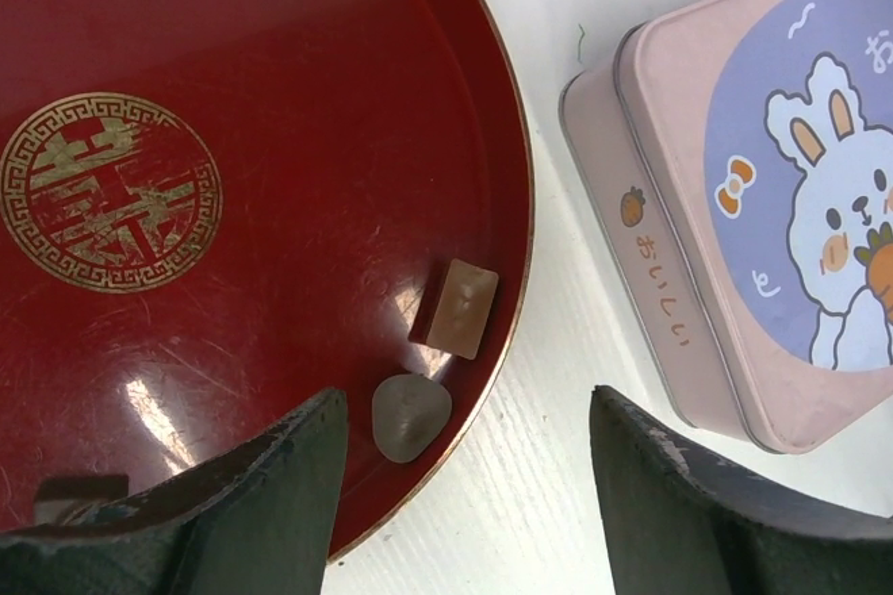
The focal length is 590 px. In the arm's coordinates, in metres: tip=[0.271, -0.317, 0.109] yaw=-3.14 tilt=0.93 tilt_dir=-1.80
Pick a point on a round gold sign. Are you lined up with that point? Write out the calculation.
Round gold sign: pixel (108, 172)
Going straight down, the gripper lands at: (408, 378)
Offset right in the image ≈ -0.105 m
Offset up in the image ≈ 0.074 m
Image right, in the arm's axes = (cos(yaw), sin(yaw)) = (cos(-3.14), sin(-3.14)) = (-1.000, -0.002)
Image up, in the arm's axes = (-sin(yaw), cos(yaw)) = (0.002, -1.000)
Move = offset right × image right + offset up × image up = -0.105 × (-1.000, -0.002) + 0.074 × (0.002, -1.000) = (0.105, -0.074) m
New position = tip + move = (0.271, -0.317) + (0.105, -0.074) = (0.376, -0.391) m
Distance to move = √(0.105² + (-0.074)²) = 0.128 m
Lined up (within 0.02 m)? 0.128 ≥ 0.02, so no
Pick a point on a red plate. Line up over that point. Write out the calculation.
Red plate: pixel (200, 176)
Going straight down, the gripper lands at: (408, 378)
Offset right in the image ≈ -0.075 m
Offset up in the image ≈ 0.075 m
Image right, in the arm's axes = (cos(yaw), sin(yaw)) = (cos(-3.14), sin(-3.14)) = (-1.000, -0.002)
Image up, in the arm's axes = (-sin(yaw), cos(yaw)) = (0.002, -1.000)
Move = offset right × image right + offset up × image up = -0.075 × (-1.000, -0.002) + 0.075 × (0.002, -1.000) = (0.075, -0.075) m
New position = tip + move = (0.271, -0.317) + (0.075, -0.075) = (0.346, -0.392) m
Distance to move = √(0.075² + (-0.075)²) = 0.106 m
Already lined up (within 0.02 m)? 0.106 ≥ 0.02, so no
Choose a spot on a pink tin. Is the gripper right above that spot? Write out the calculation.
Pink tin: pixel (786, 129)
Going straight down, the gripper lands at: (408, 378)
Offset right in the image ≈ 0.143 m
Offset up in the image ≈ 0.097 m
Image right, in the arm's axes = (cos(yaw), sin(yaw)) = (cos(-3.14), sin(-3.14)) = (-1.000, -0.002)
Image up, in the arm's axes = (-sin(yaw), cos(yaw)) = (0.002, -1.000)
Move = offset right × image right + offset up × image up = 0.143 × (-1.000, -0.002) + 0.097 × (0.002, -1.000) = (-0.143, -0.097) m
New position = tip + move = (0.271, -0.317) + (-0.143, -0.097) = (0.128, -0.414) m
Distance to move = √((-0.143)² + (-0.097)²) = 0.173 m
Lined up (within 0.02 m)? 0.173 ≥ 0.02, so no
